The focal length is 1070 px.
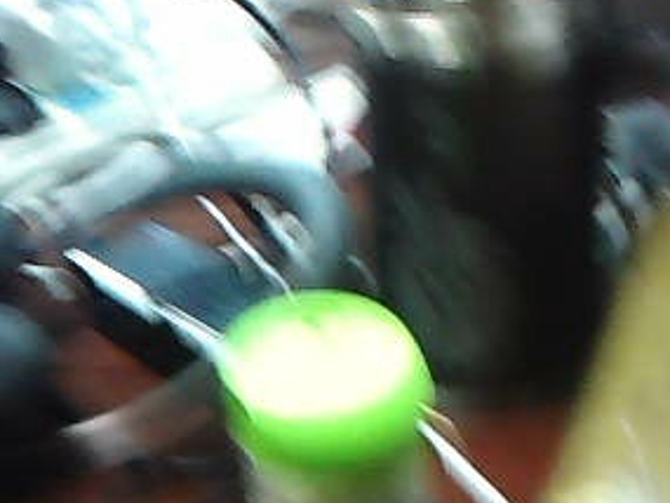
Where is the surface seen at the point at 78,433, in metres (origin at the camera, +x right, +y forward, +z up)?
(-0.088, 0.363, -0.063)

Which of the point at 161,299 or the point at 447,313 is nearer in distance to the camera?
the point at 447,313

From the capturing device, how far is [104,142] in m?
0.556

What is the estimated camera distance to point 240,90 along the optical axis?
0.644m

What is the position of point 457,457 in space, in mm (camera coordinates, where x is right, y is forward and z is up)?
(40, 355, -68)

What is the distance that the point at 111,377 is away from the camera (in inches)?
16.31

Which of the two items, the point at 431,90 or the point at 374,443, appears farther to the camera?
the point at 431,90

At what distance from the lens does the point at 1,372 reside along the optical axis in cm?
34.0

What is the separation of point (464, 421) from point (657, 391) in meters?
0.147

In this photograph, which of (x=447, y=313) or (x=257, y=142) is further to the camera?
(x=257, y=142)

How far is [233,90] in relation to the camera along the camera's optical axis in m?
0.642

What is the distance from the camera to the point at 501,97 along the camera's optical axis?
0.322m

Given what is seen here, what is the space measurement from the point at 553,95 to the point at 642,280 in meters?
0.074

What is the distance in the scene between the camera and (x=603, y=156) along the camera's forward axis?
35.2 centimetres

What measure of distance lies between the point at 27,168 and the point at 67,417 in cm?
19.4

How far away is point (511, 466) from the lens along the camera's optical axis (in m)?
0.351

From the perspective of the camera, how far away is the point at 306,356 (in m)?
0.274

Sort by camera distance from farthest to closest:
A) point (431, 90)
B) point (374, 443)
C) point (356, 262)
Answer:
point (356, 262) > point (431, 90) > point (374, 443)

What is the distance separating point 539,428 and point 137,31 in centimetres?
40.8

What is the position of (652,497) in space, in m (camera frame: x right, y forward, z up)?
(0.058, 0.203, -0.045)

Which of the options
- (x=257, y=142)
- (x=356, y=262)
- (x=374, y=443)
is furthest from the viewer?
(x=257, y=142)

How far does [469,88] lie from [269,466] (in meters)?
0.129

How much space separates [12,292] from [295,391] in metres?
0.199
